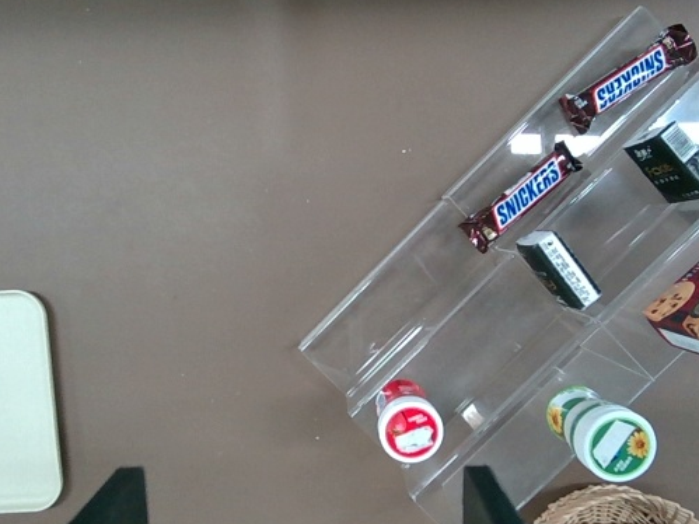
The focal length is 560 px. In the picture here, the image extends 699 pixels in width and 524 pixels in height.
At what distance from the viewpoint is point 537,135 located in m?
0.616

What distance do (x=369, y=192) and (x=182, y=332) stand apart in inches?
10.25

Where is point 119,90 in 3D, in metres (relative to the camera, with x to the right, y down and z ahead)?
(-0.248, -0.185, 0.606)

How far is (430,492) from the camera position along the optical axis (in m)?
0.506

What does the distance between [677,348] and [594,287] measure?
0.096 m

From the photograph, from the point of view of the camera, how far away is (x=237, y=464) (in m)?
0.627

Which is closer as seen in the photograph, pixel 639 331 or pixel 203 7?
pixel 639 331

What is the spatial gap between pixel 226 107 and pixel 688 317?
1.580ft

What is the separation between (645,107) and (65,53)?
61.4cm

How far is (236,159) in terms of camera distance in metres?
0.612

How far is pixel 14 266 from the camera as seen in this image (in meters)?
0.609

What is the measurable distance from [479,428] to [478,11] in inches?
17.25

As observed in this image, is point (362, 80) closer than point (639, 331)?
No

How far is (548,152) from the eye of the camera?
60.5 centimetres

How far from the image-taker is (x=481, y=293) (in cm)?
61.7

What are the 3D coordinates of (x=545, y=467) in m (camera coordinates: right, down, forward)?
(0.189, 0.199, 0.535)

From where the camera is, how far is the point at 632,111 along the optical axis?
1.941 ft

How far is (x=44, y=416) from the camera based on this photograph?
61.7 cm

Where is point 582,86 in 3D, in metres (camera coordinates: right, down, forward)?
(0.252, -0.190, 0.615)

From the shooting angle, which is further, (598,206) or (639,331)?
(598,206)

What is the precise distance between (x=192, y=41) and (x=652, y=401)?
25.34 inches
